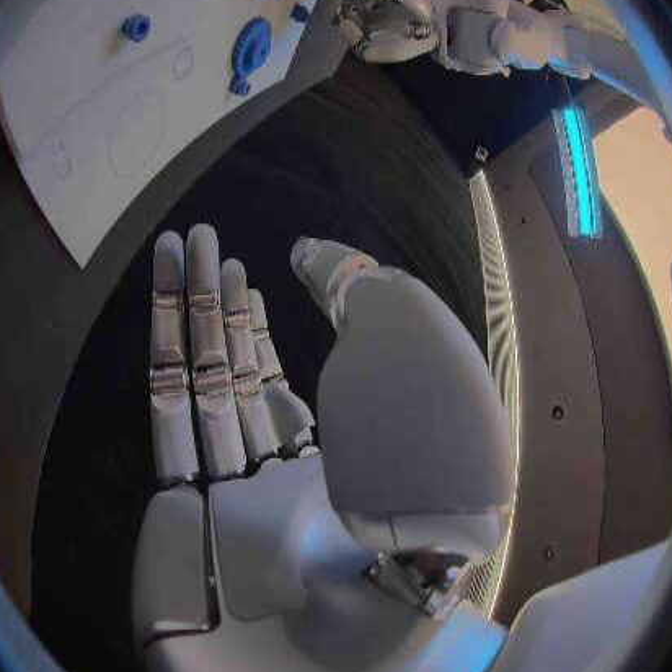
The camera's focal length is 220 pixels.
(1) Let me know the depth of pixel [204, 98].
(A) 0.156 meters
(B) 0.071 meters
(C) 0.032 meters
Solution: A
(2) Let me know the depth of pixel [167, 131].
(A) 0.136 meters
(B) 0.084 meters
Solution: A
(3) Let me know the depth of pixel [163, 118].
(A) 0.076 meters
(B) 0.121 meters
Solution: B
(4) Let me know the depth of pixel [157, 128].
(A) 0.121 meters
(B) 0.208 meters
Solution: A
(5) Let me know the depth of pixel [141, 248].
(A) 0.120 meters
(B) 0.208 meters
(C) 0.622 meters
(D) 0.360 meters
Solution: B
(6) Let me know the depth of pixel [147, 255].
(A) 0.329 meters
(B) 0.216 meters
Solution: B
